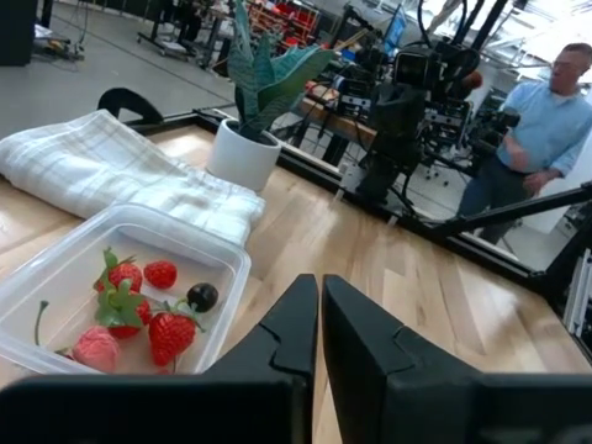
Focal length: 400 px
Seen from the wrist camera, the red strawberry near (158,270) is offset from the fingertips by 12cm to the left.
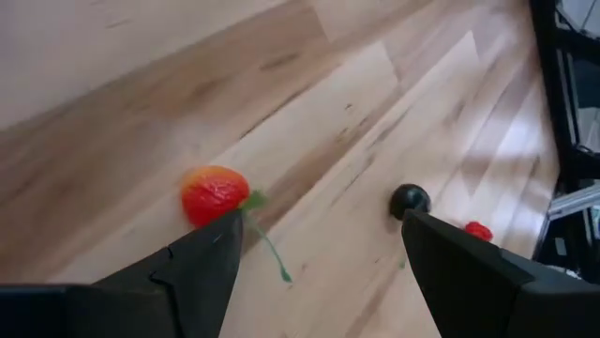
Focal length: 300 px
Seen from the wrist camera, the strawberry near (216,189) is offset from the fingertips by 4cm to the left.
